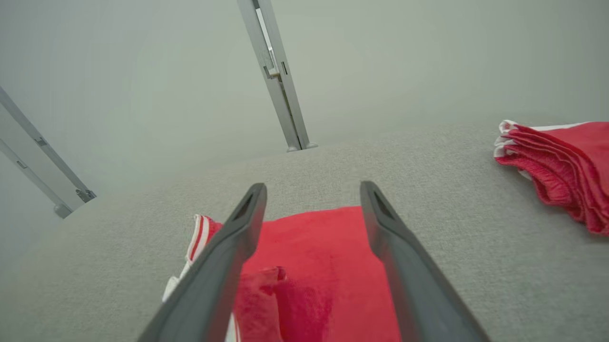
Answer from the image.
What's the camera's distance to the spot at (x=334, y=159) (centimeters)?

Approximately 40.2 cm.

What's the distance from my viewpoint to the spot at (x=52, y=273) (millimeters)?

Approximately 352 mm.

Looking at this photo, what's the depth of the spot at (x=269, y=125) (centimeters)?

Approximately 76.9 cm.

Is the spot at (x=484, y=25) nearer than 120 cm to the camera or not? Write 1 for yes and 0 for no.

1

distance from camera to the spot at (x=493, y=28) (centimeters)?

Approximately 55.3 cm.

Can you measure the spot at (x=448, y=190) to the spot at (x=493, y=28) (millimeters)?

Approximately 554 mm.

